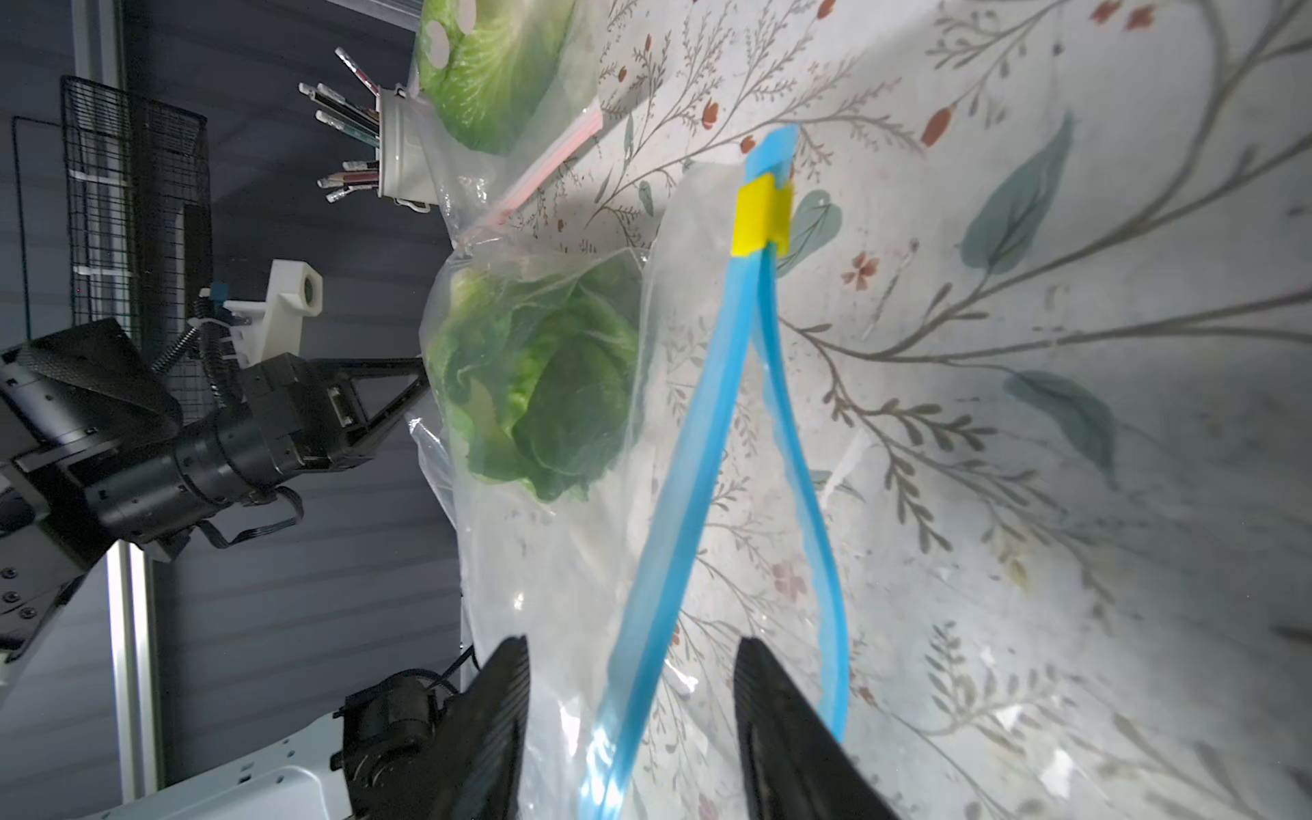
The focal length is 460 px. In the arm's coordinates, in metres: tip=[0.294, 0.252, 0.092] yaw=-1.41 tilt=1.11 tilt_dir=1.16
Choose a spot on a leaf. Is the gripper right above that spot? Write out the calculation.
Leaf: at (1004, 229)
Spot straight below the gripper: (638, 665)
Offset right in the picture ≈ 0.035 m
Offset up in the picture ≈ 0.091 m
Picture right, in the arm's axes = (cos(yaw), sin(yaw)) = (cos(-1.41), sin(-1.41)) = (0.160, -0.987)
Picture up, in the arm's axes = (-sin(yaw), cos(yaw)) = (0.987, 0.160)
Move = offset right × picture right + offset up × picture up = 0.035 × (0.160, -0.987) + 0.091 × (0.987, 0.160) = (0.095, -0.020) m
New position = tip + move = (0.294, 0.252) + (0.095, -0.020) = (0.389, 0.232) m
Distance to move = √(0.095² + (-0.020)²) = 0.097 m
Lined up (within 0.02 m)? 0.097 ≥ 0.02, so no
